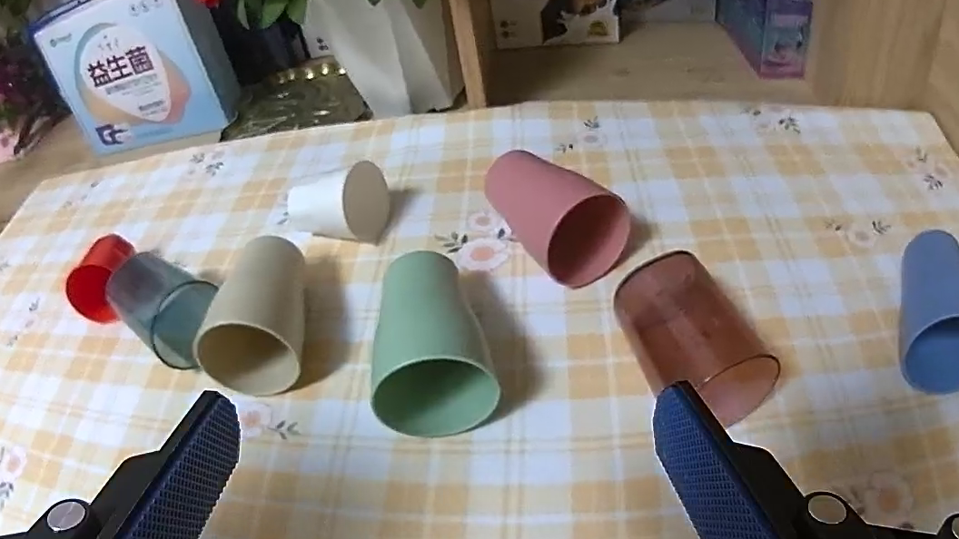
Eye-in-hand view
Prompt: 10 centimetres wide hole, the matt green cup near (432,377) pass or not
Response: Yes

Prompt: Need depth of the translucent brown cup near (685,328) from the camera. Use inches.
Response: Around 10.7 inches

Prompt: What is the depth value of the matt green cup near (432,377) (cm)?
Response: Around 34.8 centimetres

